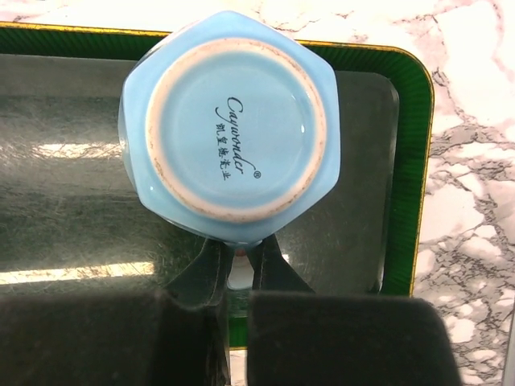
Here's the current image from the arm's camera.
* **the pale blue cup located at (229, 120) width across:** 69 mm
